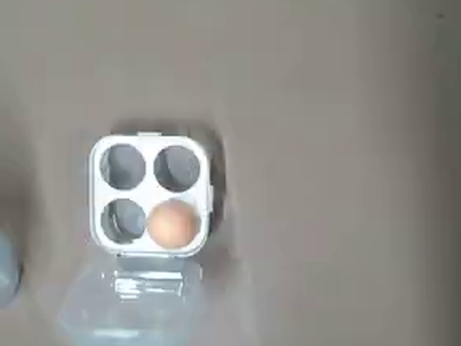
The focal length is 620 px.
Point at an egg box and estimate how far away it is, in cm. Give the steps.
Location: (141, 170)
Edges: (90, 195), (213, 195)
Apparent size = 213 - 90 = 123 px
Physical size: about 10.6 cm
Distance from the camera = focal length * physical size / apparent size = 620 * 10.6 / 123 = 53.4 cm
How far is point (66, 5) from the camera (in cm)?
54.2
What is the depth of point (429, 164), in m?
0.521
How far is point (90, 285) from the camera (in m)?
0.524
